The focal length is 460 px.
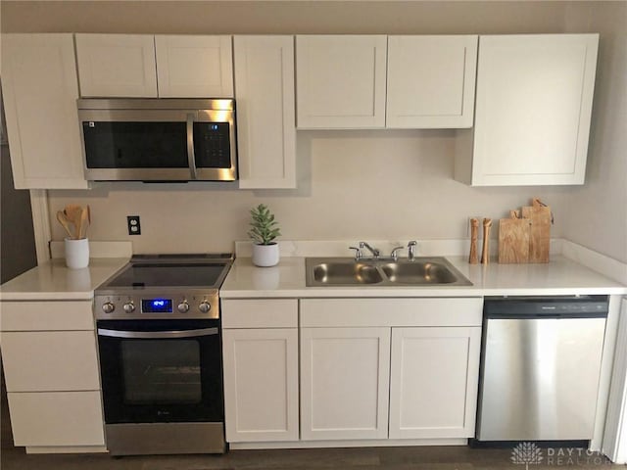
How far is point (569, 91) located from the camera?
237 cm

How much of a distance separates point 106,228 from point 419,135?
1.93 metres

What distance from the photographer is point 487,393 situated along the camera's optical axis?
90.8 inches

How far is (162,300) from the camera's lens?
2188 mm

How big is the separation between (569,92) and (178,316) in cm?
225

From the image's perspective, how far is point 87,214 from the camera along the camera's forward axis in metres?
2.71

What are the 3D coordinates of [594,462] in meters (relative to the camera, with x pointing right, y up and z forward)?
(1.41, -1.14, 2.34)

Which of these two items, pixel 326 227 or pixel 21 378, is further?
pixel 326 227

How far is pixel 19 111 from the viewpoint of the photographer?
2.35 meters

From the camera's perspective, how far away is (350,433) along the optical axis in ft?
7.81

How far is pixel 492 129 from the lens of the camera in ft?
7.86

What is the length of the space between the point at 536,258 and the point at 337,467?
5.27ft

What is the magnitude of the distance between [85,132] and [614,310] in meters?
2.73

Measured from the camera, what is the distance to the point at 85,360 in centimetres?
224

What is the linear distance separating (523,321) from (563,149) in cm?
94

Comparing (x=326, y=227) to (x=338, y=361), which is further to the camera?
(x=326, y=227)

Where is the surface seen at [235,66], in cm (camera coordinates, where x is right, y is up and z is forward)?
(-39, 84, 232)

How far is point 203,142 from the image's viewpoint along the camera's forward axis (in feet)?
7.66

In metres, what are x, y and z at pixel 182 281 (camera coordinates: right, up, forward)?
(-0.67, -0.24, 2.37)

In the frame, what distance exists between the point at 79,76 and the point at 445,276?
2167mm

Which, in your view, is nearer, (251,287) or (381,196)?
(251,287)
